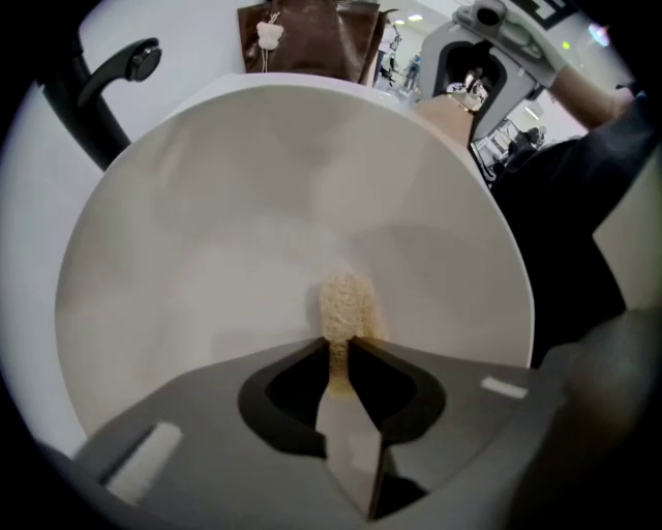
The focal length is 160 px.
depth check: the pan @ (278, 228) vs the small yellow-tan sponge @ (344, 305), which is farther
The pan is farther.
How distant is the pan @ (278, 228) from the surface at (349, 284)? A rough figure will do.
That's roughly 3 inches.
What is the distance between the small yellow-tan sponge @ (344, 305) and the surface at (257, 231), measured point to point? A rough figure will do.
It's about 4 inches.
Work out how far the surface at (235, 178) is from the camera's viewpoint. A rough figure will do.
It's about 4 inches away.
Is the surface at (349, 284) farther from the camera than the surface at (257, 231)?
No.
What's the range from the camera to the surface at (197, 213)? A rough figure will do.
The surface at (197, 213) sits about 4 inches away.
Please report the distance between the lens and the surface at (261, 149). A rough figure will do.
Close to 4 inches.
